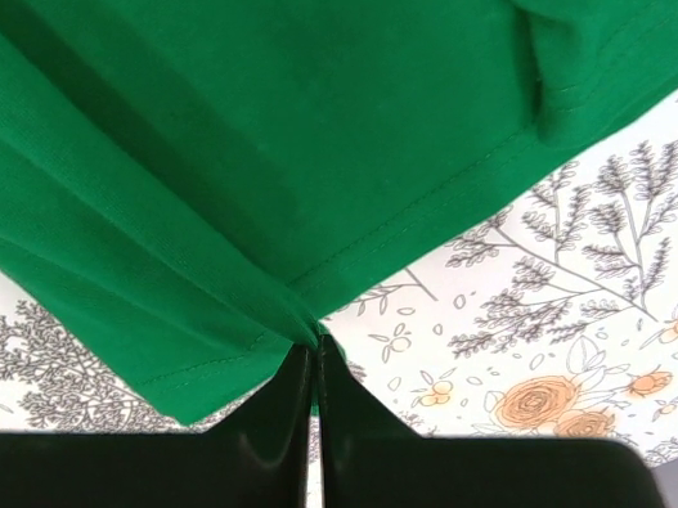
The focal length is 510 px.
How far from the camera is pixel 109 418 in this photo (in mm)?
204

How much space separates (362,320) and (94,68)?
0.120 m

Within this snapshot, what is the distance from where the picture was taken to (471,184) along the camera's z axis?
15.7 centimetres

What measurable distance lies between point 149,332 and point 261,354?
1.55 inches

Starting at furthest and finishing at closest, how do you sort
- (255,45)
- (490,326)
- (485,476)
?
(490,326), (255,45), (485,476)

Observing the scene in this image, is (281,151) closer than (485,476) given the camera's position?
No

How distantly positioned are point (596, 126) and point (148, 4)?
0.120 m

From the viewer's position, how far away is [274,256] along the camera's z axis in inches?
6.46

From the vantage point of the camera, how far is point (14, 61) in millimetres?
114

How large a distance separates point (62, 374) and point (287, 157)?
0.407ft

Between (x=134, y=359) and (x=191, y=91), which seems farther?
(x=134, y=359)

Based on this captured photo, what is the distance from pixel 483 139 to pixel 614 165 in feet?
0.163

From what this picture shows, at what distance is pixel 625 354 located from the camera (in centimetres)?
22.5

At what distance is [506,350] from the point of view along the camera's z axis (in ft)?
0.698

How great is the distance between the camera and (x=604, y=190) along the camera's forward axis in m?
0.172

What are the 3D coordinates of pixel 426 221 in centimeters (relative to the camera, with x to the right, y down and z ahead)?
(2.8, -1.0, 16.4)

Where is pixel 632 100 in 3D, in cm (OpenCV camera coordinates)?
(8.0, -4.2, 14.2)

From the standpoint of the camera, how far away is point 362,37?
0.426ft

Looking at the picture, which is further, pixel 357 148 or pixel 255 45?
pixel 357 148

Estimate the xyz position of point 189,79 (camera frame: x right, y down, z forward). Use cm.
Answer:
(-3.8, -4.5, 12.9)

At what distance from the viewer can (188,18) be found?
121mm

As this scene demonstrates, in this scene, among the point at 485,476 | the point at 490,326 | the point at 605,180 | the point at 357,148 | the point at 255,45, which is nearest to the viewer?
the point at 485,476

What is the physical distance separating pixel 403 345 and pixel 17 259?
0.138m
